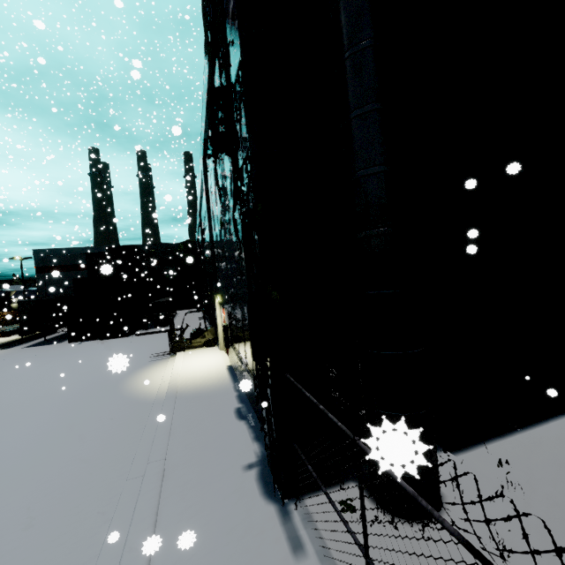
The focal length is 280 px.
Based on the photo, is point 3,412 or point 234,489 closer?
point 234,489

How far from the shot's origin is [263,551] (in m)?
3.58

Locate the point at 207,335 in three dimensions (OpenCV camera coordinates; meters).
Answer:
(-4.18, 2.95, 15.84)

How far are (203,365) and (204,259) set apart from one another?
47.5ft

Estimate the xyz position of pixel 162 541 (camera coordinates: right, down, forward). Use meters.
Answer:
(-1.63, 3.54, 3.86)

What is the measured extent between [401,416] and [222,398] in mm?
6102

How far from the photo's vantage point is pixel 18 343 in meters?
26.5

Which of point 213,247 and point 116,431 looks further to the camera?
point 213,247

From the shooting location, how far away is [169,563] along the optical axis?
3.54m

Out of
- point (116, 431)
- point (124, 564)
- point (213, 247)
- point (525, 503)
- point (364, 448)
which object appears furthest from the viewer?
point (213, 247)

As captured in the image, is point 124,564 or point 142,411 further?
point 142,411

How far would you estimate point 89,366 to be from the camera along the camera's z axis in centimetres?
1513

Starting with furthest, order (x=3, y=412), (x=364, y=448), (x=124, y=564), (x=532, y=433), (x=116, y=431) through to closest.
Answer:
(x=3, y=412), (x=116, y=431), (x=532, y=433), (x=124, y=564), (x=364, y=448)

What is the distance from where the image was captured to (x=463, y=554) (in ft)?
10.9

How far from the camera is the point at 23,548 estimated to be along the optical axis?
426 centimetres

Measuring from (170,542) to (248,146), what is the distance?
5.75 meters

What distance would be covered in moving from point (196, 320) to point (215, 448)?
2549cm

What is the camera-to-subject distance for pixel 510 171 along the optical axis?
12.7 feet

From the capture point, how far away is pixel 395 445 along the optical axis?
60 cm

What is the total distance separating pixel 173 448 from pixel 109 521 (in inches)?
61.9

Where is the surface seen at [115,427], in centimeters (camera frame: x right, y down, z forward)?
(-467, 406, 789)

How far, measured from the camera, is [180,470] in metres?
5.32

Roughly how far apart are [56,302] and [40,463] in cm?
2312
